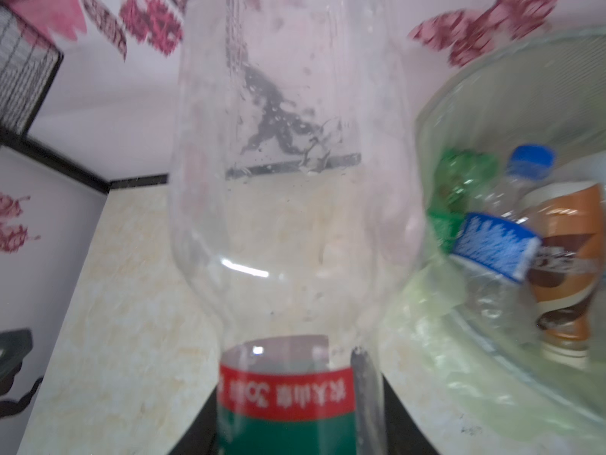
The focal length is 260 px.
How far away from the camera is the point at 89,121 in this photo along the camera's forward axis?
53.3cm

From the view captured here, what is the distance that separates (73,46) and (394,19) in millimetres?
487

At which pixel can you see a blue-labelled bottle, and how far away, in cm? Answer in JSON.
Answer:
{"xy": [495, 243], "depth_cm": 21.1}

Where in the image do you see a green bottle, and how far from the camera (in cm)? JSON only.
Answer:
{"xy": [456, 185], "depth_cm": 26.2}

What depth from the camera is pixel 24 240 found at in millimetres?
595

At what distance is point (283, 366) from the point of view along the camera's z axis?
2.30 inches

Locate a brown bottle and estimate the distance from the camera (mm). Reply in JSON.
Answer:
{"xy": [566, 256], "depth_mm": 228}

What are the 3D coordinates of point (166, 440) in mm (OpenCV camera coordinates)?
(-241, 351, 465)

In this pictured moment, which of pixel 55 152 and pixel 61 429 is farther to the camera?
pixel 55 152

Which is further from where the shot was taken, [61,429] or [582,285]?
[61,429]

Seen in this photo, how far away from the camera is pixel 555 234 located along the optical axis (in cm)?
23.1

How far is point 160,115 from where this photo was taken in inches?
20.07

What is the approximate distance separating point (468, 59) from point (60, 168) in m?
0.924

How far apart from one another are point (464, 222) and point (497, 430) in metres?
0.302

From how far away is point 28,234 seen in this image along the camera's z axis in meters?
0.604

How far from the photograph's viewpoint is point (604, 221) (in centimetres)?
22.5

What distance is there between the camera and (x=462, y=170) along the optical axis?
26.1 cm

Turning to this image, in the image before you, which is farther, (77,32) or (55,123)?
(55,123)

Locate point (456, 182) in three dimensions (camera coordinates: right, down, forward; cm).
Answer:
(15.9, -4.5, 26.2)

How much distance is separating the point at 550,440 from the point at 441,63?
505 millimetres
